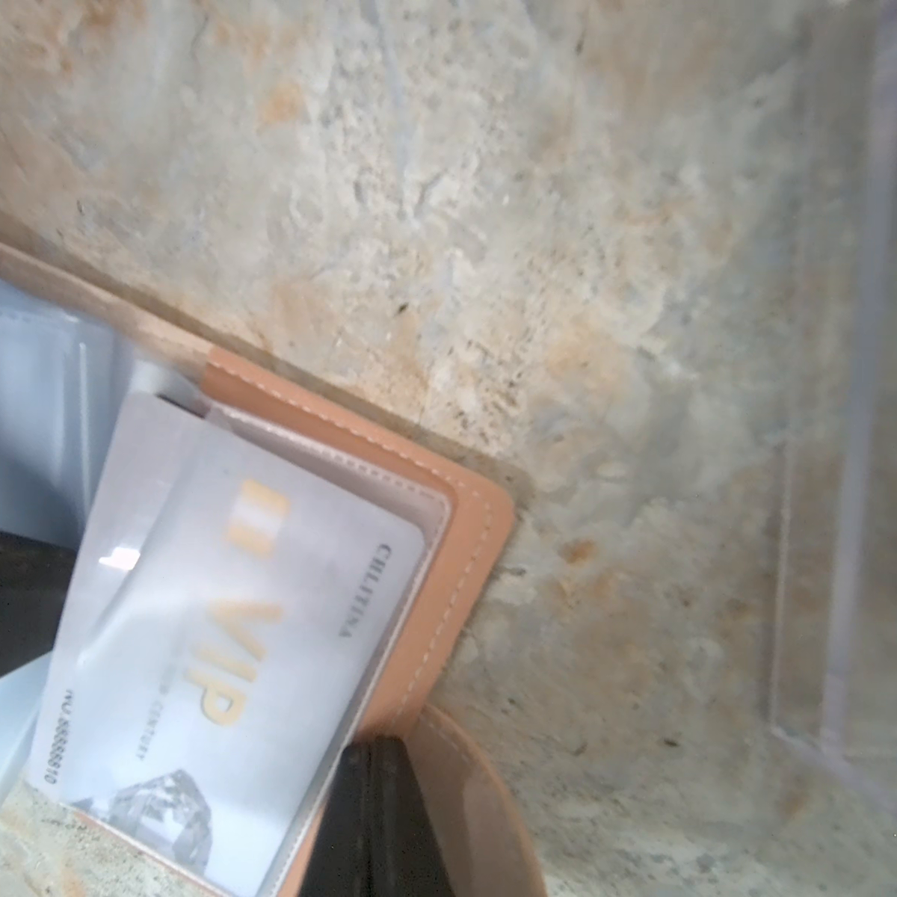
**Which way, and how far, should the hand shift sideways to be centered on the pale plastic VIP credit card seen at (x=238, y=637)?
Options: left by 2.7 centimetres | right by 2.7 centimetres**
left by 2.7 centimetres

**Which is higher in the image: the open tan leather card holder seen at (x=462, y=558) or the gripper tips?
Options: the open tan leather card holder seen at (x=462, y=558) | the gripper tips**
the open tan leather card holder seen at (x=462, y=558)

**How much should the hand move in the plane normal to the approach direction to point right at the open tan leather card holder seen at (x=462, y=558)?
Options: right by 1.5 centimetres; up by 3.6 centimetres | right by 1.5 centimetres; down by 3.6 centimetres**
right by 1.5 centimetres; up by 3.6 centimetres

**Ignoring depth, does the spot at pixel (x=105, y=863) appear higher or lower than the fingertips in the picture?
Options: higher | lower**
lower

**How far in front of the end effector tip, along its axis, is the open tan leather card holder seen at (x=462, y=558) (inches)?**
0.4 inches

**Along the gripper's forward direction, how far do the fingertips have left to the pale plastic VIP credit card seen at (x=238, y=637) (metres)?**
0.010 metres

